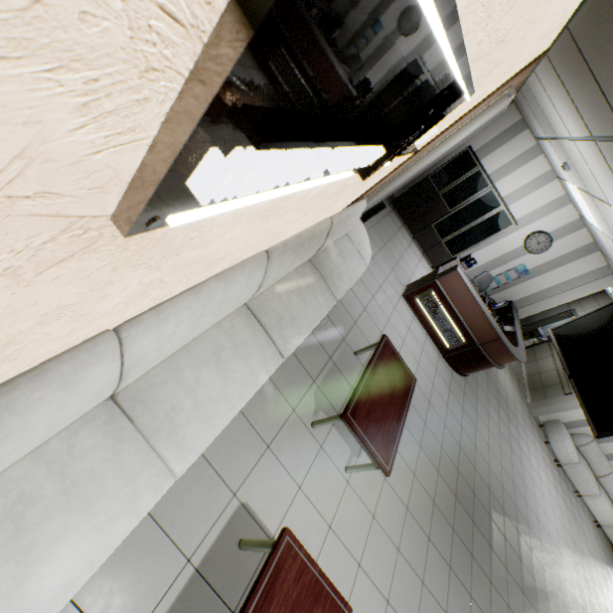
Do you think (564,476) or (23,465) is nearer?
(23,465)

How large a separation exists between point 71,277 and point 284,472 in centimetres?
266

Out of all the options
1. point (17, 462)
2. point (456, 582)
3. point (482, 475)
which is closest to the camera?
point (17, 462)

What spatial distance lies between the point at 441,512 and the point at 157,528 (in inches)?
155

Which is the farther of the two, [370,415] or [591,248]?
[591,248]

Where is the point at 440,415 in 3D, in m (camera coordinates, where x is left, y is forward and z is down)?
(-2.36, 5.61, 1.93)

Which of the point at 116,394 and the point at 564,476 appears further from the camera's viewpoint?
the point at 564,476

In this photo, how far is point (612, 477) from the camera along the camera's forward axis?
9.53 meters

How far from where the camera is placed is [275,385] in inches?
130

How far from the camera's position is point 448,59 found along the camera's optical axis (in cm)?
103

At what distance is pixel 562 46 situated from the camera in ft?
8.74

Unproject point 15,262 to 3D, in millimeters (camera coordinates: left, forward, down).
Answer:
(592, 641, -89)

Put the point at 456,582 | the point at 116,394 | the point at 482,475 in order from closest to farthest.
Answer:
the point at 116,394 < the point at 456,582 < the point at 482,475

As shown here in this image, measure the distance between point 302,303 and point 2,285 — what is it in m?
2.51

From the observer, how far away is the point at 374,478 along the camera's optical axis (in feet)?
12.3

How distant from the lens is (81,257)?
81 cm

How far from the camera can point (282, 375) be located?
342 centimetres

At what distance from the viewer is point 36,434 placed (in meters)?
1.23

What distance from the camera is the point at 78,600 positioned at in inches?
67.4

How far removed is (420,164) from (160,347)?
15.5 ft

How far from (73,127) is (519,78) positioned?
533cm

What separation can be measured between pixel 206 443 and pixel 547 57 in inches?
185

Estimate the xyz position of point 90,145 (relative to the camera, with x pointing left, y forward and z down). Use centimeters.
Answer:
(34, 49, -25)
